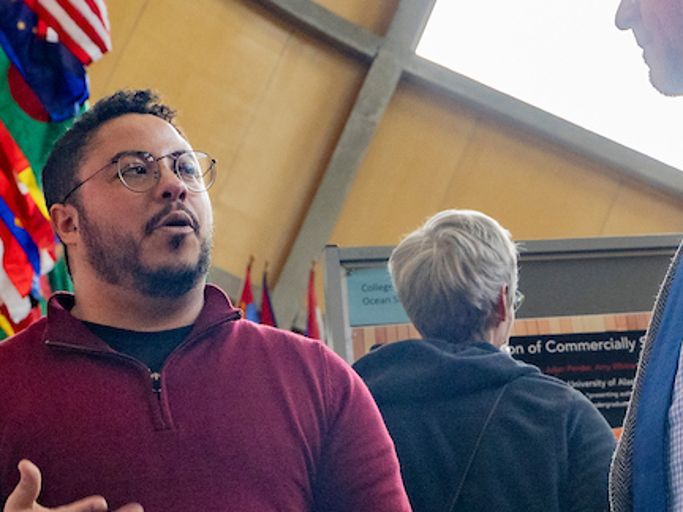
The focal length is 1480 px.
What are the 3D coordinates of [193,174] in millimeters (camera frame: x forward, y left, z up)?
(2123, 213, 117)

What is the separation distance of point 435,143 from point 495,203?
61 cm

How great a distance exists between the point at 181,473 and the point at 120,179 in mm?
471

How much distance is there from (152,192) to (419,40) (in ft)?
28.2

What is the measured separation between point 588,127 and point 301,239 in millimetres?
2304

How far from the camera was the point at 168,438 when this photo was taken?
1.84m

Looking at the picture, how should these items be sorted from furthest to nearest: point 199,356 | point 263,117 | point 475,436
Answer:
point 263,117 > point 475,436 > point 199,356

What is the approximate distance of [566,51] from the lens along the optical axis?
36.0 feet

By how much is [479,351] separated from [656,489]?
2.99ft

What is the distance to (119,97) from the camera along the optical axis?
2.17m

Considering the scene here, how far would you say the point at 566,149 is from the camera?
35.0 ft

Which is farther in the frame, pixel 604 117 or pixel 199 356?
pixel 604 117

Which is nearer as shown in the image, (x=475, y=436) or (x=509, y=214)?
(x=475, y=436)

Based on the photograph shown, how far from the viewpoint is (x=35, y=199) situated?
6170 millimetres

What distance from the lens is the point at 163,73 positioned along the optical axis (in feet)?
30.8

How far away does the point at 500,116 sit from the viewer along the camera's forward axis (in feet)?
34.7

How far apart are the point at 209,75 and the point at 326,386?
25.4 feet

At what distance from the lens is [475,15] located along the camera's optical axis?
1072cm

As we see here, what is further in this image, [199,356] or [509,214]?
[509,214]

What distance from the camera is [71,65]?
540 centimetres

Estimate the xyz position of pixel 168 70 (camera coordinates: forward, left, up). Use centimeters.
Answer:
(940, 110, 118)

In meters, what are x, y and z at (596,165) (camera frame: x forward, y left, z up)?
(10.72, -1.84, 0.66)

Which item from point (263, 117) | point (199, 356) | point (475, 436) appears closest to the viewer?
point (199, 356)
